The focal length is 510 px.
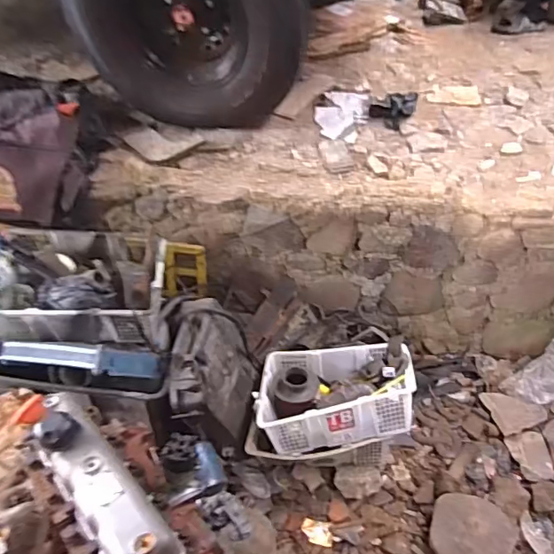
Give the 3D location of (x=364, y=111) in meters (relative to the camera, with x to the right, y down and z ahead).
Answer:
(0.345, -0.614, 2.007)

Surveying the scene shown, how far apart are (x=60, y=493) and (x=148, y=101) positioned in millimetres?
1237

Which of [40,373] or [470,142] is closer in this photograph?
[40,373]

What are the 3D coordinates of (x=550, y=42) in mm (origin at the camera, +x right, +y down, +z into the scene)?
(1316, -1114, 2435)

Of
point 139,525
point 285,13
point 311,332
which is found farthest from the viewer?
point 311,332

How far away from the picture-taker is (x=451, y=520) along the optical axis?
1.427 m

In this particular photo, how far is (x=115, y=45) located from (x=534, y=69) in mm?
1674

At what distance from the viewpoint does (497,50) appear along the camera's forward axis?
239.5 cm

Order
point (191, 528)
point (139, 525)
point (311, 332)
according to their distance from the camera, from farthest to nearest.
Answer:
point (311, 332) > point (191, 528) > point (139, 525)

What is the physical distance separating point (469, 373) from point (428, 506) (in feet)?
1.819

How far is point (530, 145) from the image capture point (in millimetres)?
1803

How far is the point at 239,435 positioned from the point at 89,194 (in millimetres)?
909

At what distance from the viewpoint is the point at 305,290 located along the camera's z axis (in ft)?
6.146

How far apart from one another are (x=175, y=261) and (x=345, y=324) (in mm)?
621

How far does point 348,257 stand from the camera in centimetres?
178.7

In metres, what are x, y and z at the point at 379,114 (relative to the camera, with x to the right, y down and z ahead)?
(0.395, -0.592, 1.967)

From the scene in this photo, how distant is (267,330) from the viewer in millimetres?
1848

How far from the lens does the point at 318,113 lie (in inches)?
80.15

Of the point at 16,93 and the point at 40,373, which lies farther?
the point at 16,93

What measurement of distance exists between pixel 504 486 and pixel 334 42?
2.073 meters

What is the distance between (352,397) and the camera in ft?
4.852

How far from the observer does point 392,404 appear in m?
1.468

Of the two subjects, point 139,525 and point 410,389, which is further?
point 410,389
